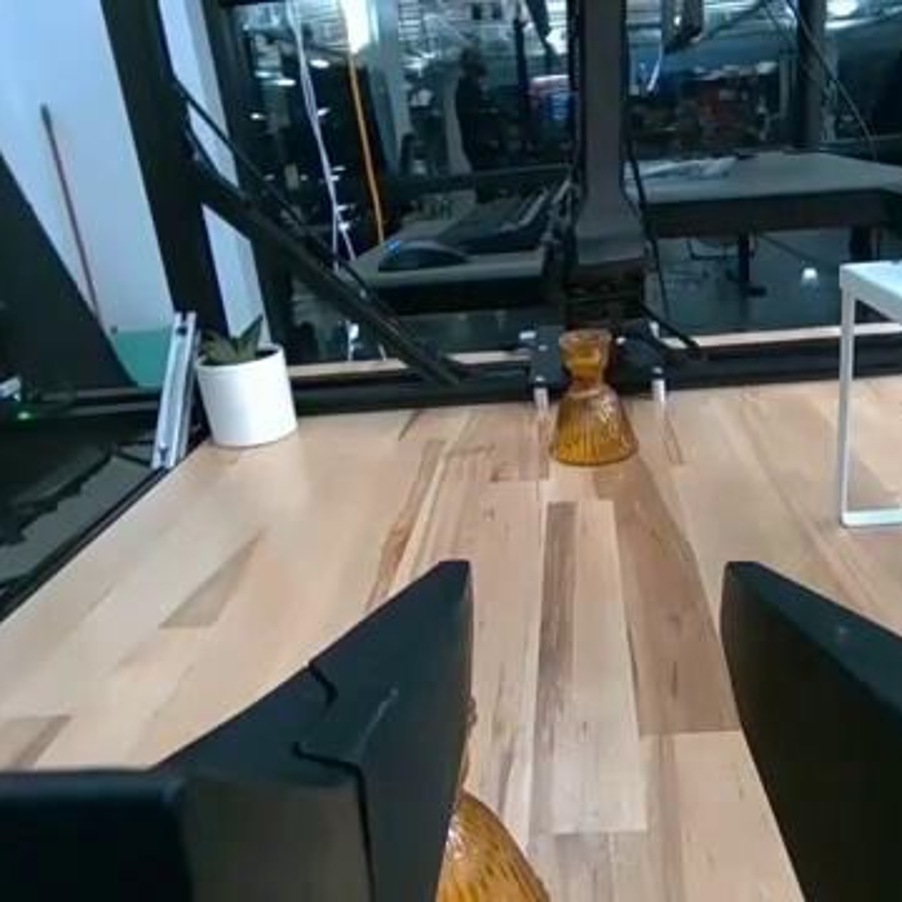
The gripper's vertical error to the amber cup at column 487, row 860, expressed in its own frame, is 0.155 m down.
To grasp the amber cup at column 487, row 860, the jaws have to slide left.
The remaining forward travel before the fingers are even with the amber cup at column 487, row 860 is 0.100 m.
